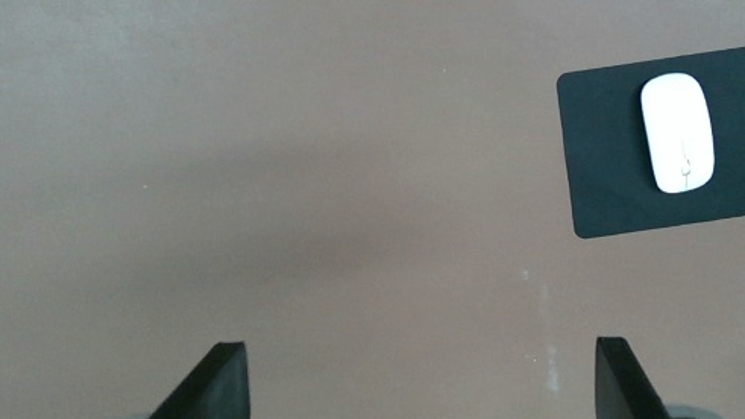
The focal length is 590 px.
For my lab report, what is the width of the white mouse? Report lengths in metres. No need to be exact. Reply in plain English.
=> The width of the white mouse is 0.06 m.
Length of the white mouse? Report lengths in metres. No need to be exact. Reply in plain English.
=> The true length of the white mouse, not its pixel size, is 0.11 m.
